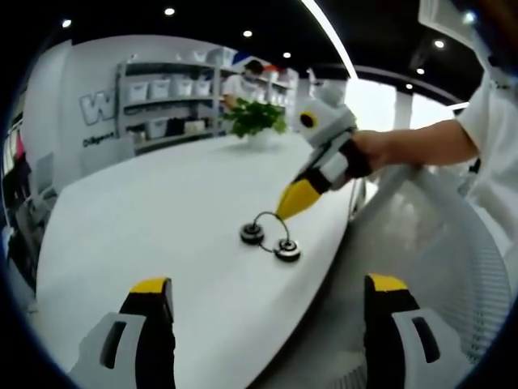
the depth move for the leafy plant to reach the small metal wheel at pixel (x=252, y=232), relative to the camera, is closer
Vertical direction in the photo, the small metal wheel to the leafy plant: up.
